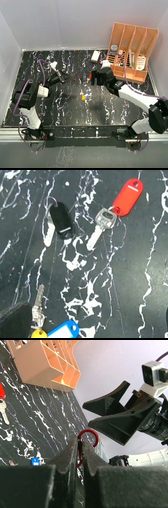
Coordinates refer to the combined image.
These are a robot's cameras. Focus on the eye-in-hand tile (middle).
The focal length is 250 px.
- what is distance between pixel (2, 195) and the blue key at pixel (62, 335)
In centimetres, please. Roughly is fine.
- They're about 20 cm apart.
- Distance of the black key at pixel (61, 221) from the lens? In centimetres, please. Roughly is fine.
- Depth: 31 cm.
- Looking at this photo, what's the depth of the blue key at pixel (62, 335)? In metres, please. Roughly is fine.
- It's 0.29 m away.
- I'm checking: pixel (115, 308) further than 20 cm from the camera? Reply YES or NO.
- YES.
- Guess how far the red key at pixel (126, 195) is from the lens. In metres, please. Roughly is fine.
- Approximately 0.30 m.
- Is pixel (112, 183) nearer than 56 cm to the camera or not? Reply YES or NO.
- YES.
